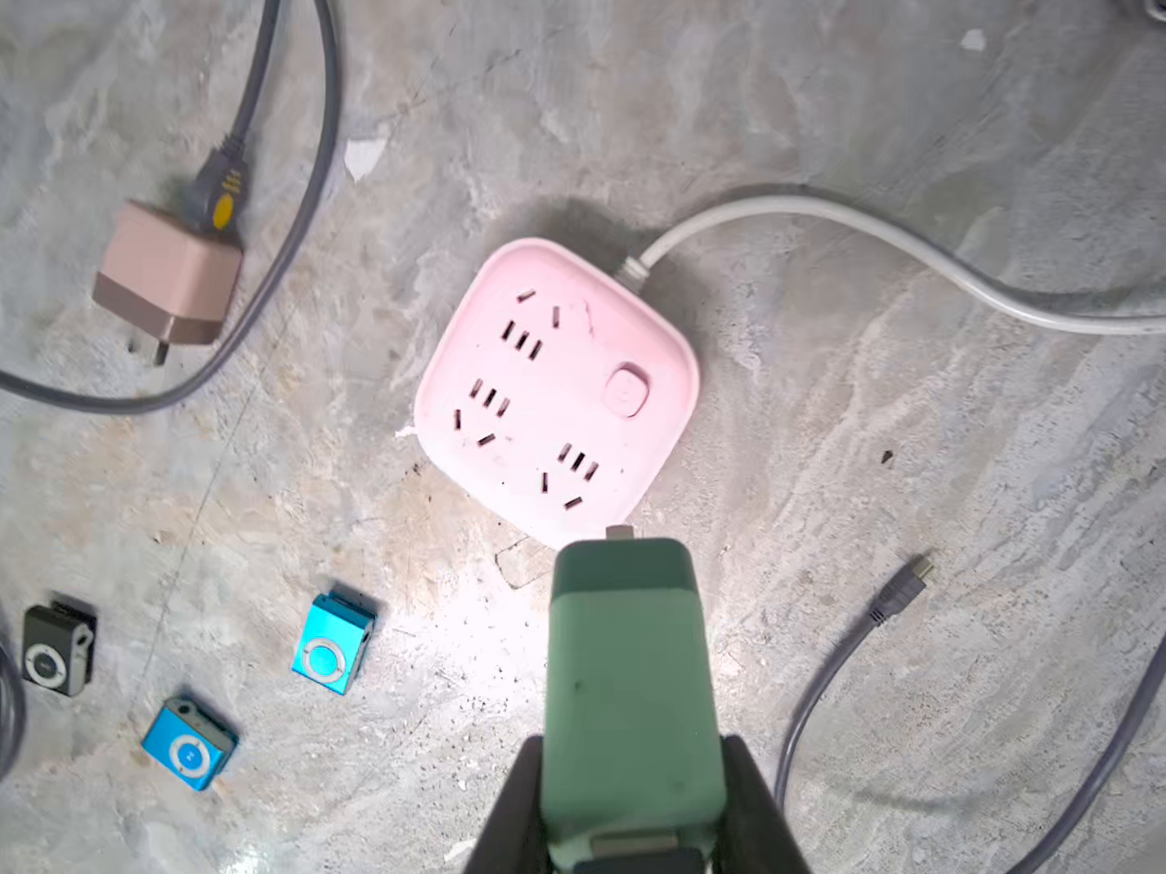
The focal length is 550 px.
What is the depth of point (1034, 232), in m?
0.218
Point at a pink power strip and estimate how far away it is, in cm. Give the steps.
Pixel: (562, 381)
Opposite edges: (484, 503), (623, 287)
Size in pixels = √((623 − 484)² + (503 − 287)²) = 257 px
Actual size ≈ 10.0 cm
Depth = focal length × actual size / size in pixels = 550 × 10.0 / 257 = 21.4 cm
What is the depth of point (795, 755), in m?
0.261
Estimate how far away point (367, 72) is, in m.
0.239
